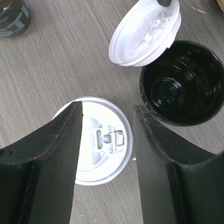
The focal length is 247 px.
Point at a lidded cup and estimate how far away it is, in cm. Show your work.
Position in the image: (92, 141)
Edges: (84, 97), (111, 180)
Size in pixels = √((111 - 84)² + (180 - 97)²) = 87 px
Real size ≈ 8.7 cm
Depth = focal length · real size / size in pixels = 247 · 8.7 / 87 = 24.7 cm
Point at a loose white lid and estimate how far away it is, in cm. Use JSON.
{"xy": [147, 32], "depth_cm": 25.4}
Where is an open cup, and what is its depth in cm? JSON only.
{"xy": [184, 84], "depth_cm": 32.9}
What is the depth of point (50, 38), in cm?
37.0
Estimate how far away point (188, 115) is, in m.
0.27
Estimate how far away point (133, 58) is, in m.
0.24
